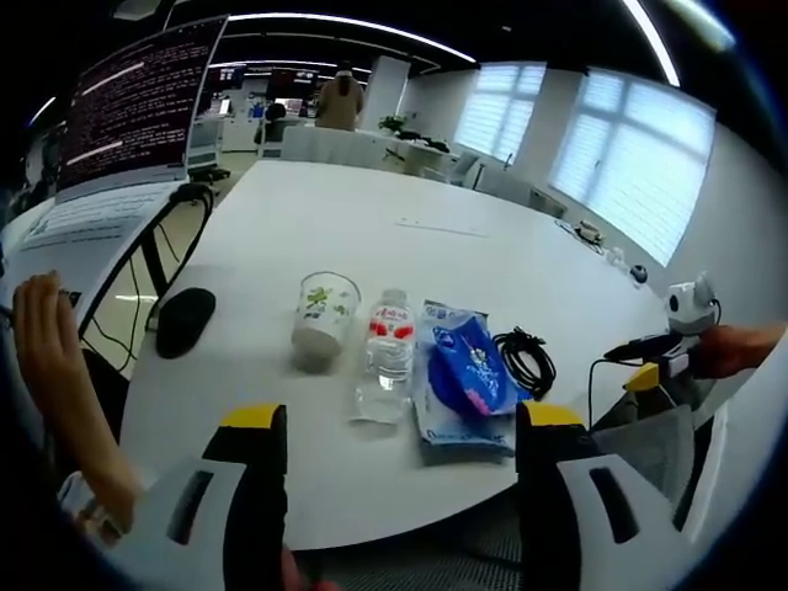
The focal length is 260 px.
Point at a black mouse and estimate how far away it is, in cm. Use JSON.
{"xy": [185, 314], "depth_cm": 21.9}
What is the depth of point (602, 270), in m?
0.93
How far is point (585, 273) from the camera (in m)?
0.78
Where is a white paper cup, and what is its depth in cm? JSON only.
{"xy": [329, 298], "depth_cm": 26.0}
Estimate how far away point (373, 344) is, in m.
0.24
